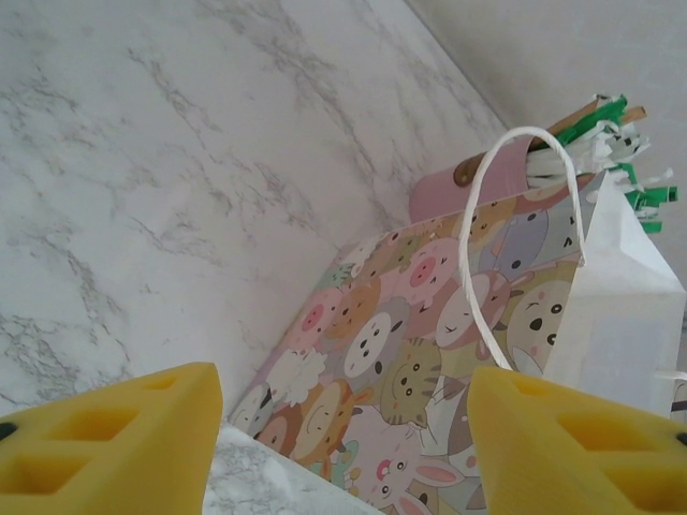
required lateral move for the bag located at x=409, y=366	Right.
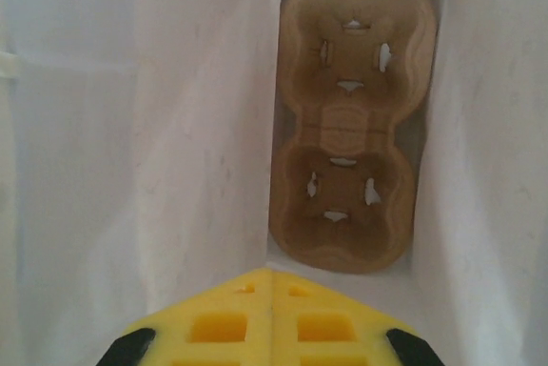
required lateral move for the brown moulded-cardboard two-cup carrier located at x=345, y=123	Right.
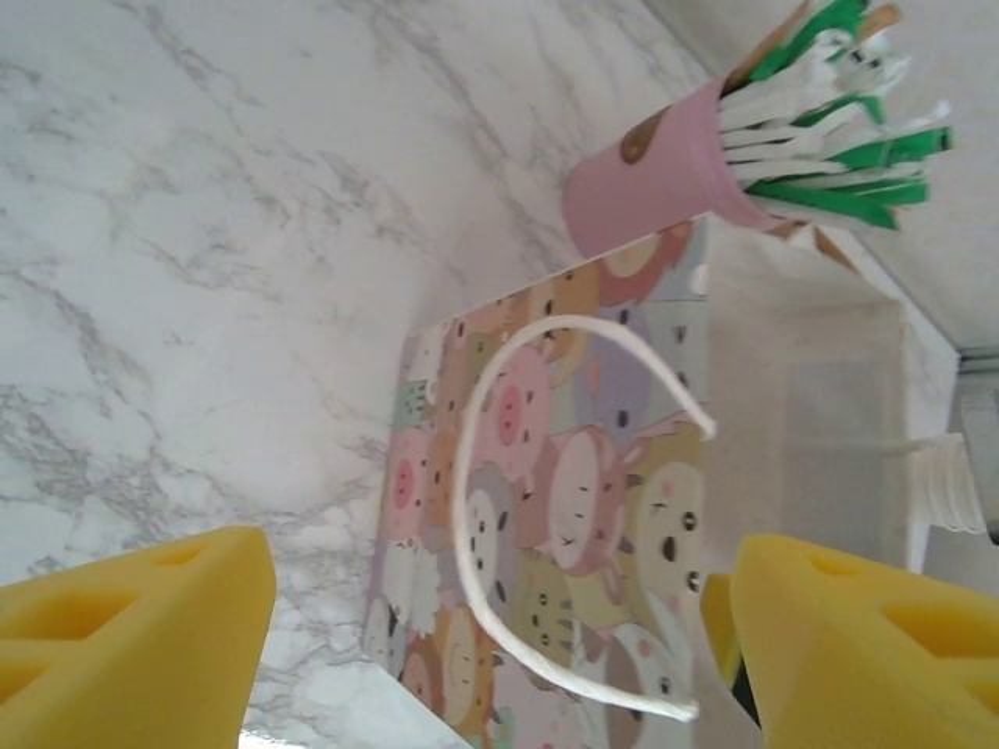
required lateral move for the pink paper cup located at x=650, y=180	Right.
